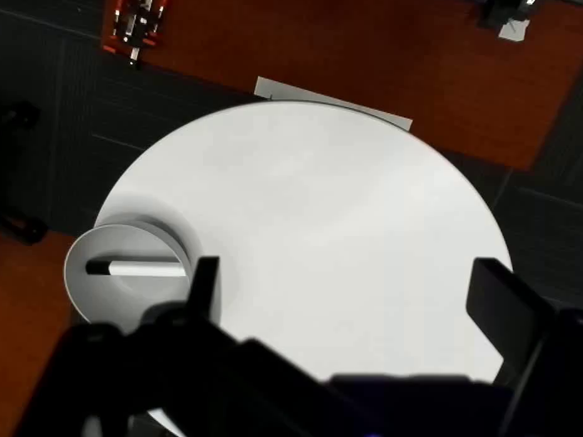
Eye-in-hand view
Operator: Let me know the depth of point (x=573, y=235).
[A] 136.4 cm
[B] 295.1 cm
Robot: [A]
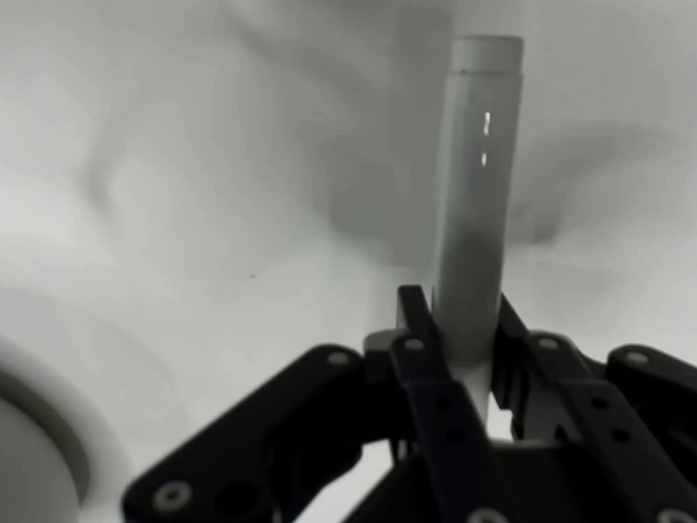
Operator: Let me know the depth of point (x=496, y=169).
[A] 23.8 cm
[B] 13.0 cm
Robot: [B]
